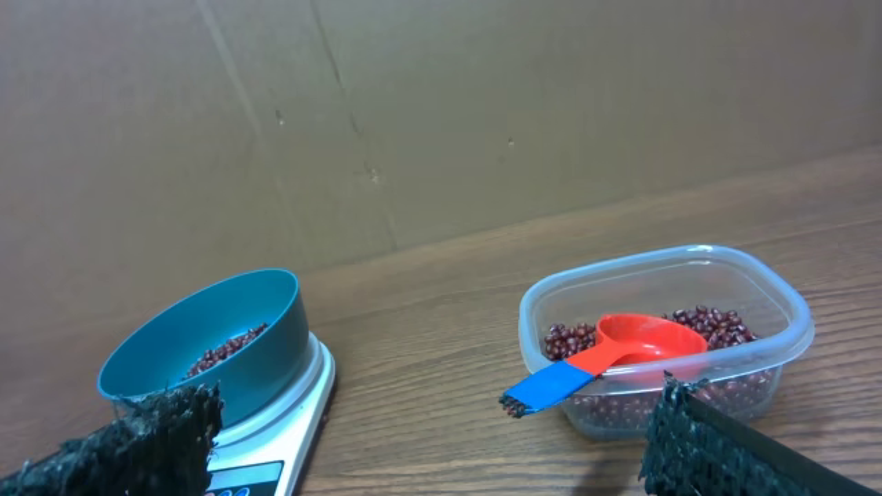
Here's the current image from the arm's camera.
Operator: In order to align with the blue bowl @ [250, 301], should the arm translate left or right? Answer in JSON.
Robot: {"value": "left"}
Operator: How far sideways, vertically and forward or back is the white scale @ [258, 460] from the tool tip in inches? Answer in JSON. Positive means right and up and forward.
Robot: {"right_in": -5.3, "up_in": -8.3, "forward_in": 6.3}
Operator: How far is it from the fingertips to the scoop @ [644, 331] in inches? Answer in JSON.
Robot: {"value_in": 10.2}
